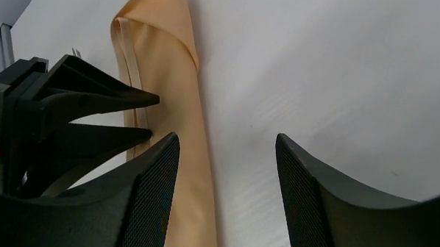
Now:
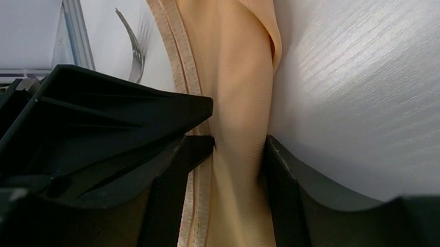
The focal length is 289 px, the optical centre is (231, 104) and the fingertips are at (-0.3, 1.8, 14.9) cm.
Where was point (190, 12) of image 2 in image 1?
[141, 49]
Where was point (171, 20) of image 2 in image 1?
[128, 54]
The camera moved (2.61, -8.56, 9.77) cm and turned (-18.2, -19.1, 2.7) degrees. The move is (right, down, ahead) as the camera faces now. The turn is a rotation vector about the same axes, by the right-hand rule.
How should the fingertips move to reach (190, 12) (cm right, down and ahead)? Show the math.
In image 1: (141, 49)
Lens distortion: small
With the camera's turn undone = (141, 49) rotated by (18.2, 19.1, -2.7) degrees = (231, -49)
Disparity in y = -49 − 12 = -61 px
Pixels from centre = -49 − 104 = -153 px
Depth = (focal length × move down − pixels from centre × move ahead) ÷ disparity = (289 × (-8.56) − (-153) × 9.77) ÷ (-61) = (-2473.84 − (-1494.81)) ÷ (-61) = -979.03 ÷ (-61) = 16.0 cm
Right of the camera = (x − centre x) × depth ÷ focal length = (190 − 231) × 16.0 ÷ 289 = -2.3 cm
Down from the camera = (y − centre y) × depth ÷ focal length = (12 − 104) × 16.0 ÷ 289 = -5.1 cm
From the fingertips = (right, down, depth) − fingertips = (-2.3, -5.1, 16.0) − (-0.3, 1.8, 14.9) = (-2.0, -6.9, 1.1) cm
Would the fingertips close on that exact spot? no
